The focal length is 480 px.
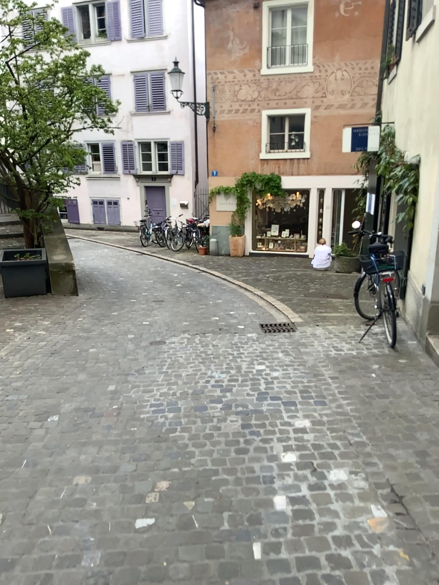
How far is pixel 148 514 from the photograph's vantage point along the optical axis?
7.68 feet

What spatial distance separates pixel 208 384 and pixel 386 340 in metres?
2.08

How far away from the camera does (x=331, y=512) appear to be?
230cm

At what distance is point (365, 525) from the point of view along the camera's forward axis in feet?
7.20

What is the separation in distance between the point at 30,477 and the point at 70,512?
45 cm

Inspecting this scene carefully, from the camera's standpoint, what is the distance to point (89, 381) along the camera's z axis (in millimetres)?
4070

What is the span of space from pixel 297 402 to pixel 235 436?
0.69 metres

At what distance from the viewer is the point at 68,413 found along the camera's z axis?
348 centimetres

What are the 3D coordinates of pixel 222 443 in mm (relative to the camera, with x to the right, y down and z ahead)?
(20, 977, 3002)

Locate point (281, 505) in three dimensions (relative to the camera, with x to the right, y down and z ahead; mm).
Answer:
(307, 1072, 2365)

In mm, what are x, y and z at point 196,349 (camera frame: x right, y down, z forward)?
(-220, 638, 4852)

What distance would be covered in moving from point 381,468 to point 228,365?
1.93 metres

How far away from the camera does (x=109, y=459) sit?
112 inches

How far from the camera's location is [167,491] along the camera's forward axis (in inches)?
99.3

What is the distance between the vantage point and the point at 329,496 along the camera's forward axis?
2.42 meters

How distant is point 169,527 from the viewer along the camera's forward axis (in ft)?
7.34
